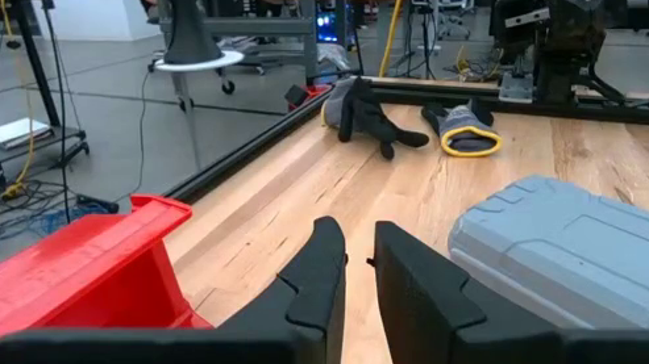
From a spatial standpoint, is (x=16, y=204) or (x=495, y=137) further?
(x=16, y=204)

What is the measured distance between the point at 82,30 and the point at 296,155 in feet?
21.160

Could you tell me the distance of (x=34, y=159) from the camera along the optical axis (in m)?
2.729

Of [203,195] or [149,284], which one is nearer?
[149,284]

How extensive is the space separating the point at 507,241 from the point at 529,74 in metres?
0.518

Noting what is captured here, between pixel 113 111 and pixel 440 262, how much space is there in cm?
407.9

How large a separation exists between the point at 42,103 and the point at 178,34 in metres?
1.676

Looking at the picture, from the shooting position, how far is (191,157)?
272.2 cm

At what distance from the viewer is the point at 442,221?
0.393m

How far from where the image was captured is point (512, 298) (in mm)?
292

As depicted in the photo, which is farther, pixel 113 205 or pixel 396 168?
pixel 113 205

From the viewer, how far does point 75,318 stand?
234 millimetres

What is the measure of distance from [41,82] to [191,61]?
4.897ft

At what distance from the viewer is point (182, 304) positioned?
11.95 inches

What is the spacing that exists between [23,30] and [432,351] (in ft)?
10.225

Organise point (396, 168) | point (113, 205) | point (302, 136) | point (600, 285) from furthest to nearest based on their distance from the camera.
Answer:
point (113, 205) → point (302, 136) → point (396, 168) → point (600, 285)

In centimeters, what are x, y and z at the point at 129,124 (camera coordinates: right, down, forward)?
(-154.3, -46.0, 335.6)

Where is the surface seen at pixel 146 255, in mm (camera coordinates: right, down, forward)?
(-113, 47, 272)

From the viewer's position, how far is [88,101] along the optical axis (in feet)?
12.869

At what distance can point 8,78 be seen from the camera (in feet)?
11.858

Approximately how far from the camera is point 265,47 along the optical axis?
3739 millimetres

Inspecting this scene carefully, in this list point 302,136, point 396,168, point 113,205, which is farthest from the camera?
point 113,205

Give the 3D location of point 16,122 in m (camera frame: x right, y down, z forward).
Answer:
(-2.148, -0.414, 2.937)
